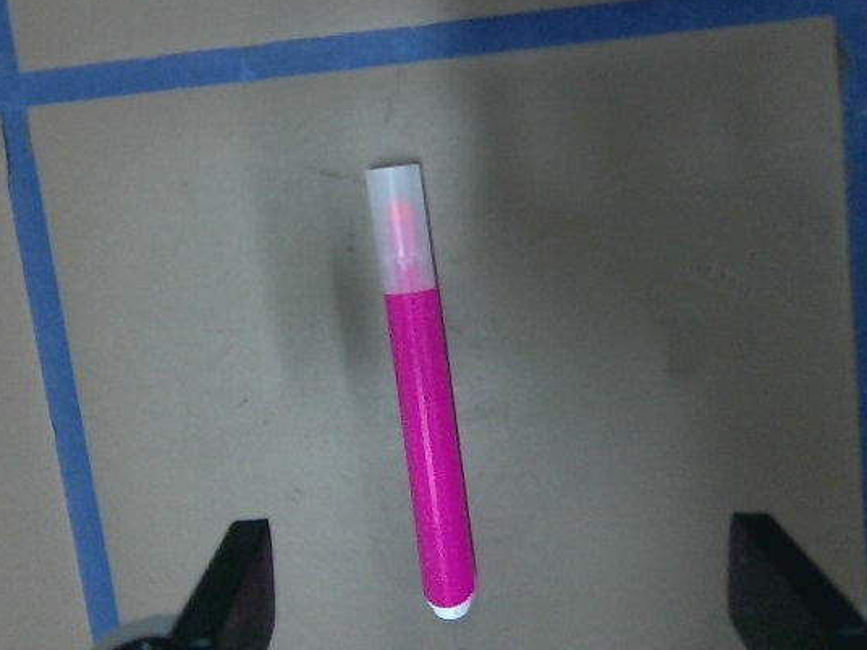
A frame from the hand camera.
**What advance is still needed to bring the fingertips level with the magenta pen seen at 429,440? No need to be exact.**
About 5 centimetres.

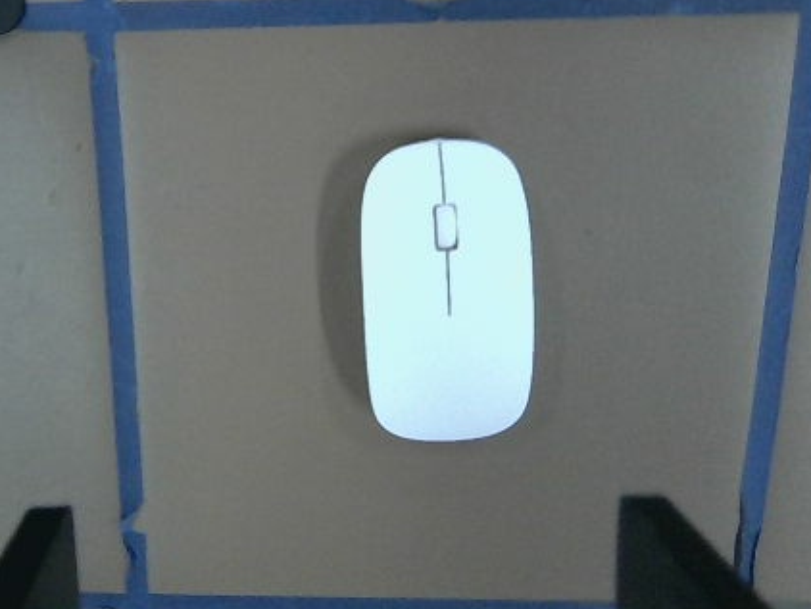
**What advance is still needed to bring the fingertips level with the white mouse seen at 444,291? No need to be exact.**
About 15 centimetres.

